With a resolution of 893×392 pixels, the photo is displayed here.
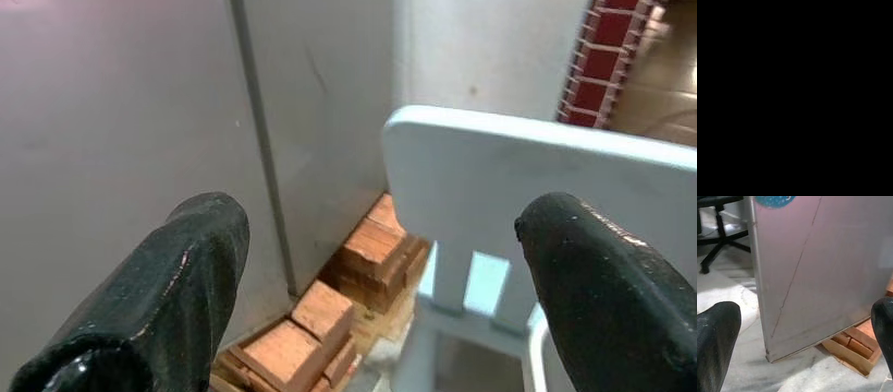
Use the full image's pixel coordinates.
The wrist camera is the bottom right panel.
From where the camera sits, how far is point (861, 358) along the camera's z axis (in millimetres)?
777

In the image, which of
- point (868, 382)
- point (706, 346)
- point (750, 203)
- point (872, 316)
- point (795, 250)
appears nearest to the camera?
point (706, 346)

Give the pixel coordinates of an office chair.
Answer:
(721,208)

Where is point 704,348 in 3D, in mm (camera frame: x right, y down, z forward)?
(-27, 16, 63)

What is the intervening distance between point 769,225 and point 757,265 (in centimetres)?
7.7

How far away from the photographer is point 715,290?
115.2cm

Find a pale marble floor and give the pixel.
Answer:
(704, 307)

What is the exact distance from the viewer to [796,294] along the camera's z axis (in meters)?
0.50

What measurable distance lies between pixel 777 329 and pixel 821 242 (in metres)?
0.24

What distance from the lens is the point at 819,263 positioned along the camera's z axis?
0.48 m

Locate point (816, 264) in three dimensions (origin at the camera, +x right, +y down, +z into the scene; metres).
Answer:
(0.048, -0.067, 0.481)

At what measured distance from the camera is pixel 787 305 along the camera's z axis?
505 mm

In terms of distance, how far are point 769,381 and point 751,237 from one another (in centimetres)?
59.9

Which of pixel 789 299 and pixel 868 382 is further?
pixel 868 382

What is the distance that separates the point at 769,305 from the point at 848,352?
46.7cm

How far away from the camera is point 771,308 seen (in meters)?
0.48

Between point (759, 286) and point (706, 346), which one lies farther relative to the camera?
point (759, 286)

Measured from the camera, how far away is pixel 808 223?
40.2cm

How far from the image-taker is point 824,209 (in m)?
0.40
